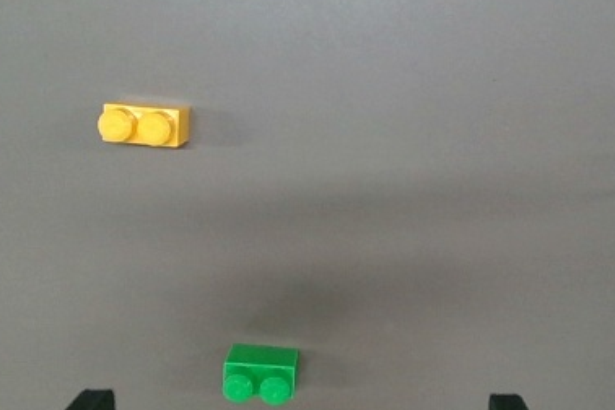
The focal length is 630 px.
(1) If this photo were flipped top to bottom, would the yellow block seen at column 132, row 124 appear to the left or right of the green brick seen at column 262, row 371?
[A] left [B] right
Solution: [A]
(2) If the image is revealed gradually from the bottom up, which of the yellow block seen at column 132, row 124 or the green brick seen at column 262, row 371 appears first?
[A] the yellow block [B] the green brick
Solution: [B]
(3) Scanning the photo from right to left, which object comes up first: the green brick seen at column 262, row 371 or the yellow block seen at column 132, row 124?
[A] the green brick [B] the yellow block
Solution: [A]
